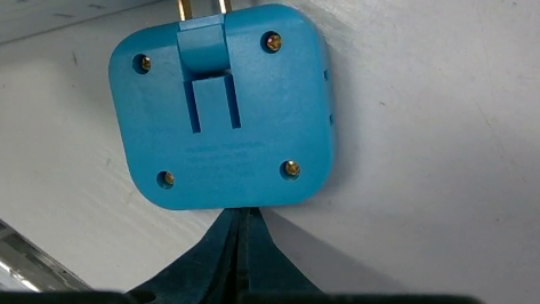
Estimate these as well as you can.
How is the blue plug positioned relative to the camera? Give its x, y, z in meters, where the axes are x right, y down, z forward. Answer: (-0.010, -0.018, 0.126)
